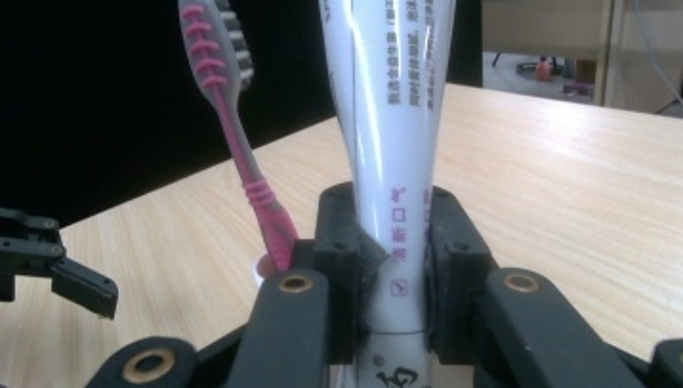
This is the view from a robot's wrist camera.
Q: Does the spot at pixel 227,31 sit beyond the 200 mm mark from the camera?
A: No.
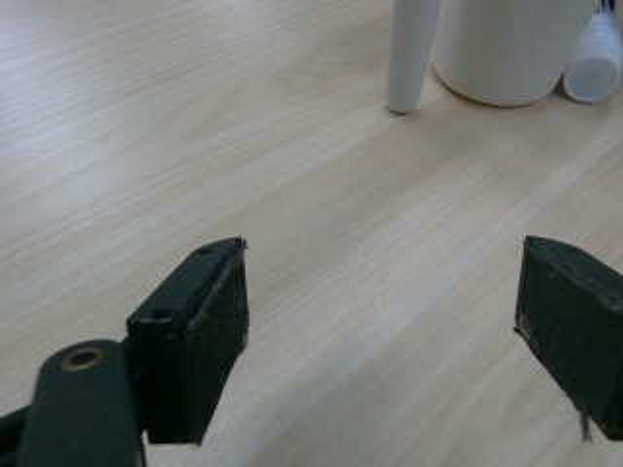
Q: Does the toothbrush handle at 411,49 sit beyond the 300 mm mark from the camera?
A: No.
